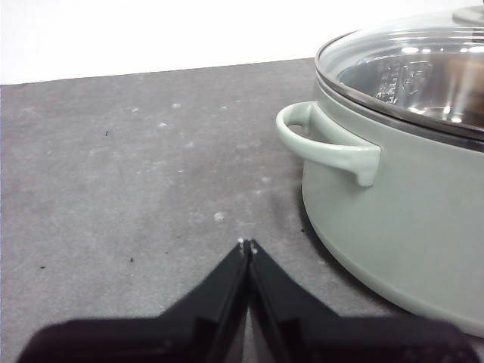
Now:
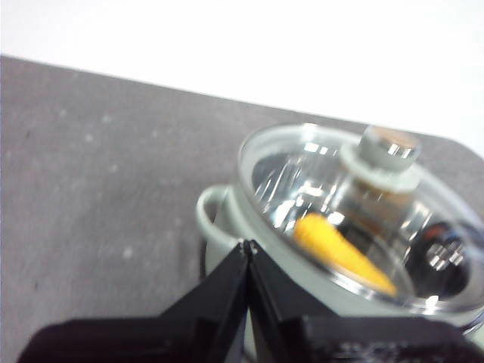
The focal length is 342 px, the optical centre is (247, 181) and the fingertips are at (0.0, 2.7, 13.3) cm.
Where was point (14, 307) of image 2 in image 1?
[112, 284]
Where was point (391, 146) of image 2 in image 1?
out of view
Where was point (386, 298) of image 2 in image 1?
out of view
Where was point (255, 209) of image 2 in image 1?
[355, 100]
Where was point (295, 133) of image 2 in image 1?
[382, 30]
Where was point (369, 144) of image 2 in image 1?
out of view
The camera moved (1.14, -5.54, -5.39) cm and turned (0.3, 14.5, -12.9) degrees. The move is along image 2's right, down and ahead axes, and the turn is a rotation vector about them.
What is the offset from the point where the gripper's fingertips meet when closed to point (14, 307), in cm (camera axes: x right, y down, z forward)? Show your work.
Same point in image 1: (112, 284)
Lens distortion: small
Without the rotation = (112, 284) rotated by (-0.3, -14.5, 12.9) degrees = (-26, 254)
Shift in y = 254 - 307 = -53 px
Pixels from centre = 254 - 181 = 73 px
Depth = (focal length × move down - pixels from centre × move ahead) / shift = (342 × (-5.54) - 73 × (-5.39)) / (-53) = (-1894.68 - (-393.47)) / (-53) = -1501.21 / (-53) = 28.3 cm
Right of the camera = (x - centre x) × depth / focal length = (14 - 247) × 28.3 / 342 = -19.3 cm
Down from the camera = (y - centre y) × depth / focal length = (307 - 181) × 28.3 / 342 = 10.4 cm
Offset = (right, down, depth) - fingertips = (-19.3, 10.4, 28.3) - (0.0, 2.7, 13.3) = (-19.3, 7.7, 15.0) cm
Would closing now pinch that exact spot? no
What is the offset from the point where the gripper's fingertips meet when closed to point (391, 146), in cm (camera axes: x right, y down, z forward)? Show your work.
Same point in image 1: out of view, so can't triangulate
Depth ≈ 26.9 cm
Right of the camera = (x - centre x) × depth / focal length = (391 - 247) × 26.9 / 342 = 11.3 cm
Down from the camera = (y - centre y) × depth / focal length = (146 - 181) × 26.9 / 342 = -2.8 cm
Offset = (right, down, depth) - fingertips = (11.3, -2.8, 26.9) - (0.0, 2.7, 13.3) = (11.3, -5.5, 13.6) cm
Would closing now pinch that exact spot? no
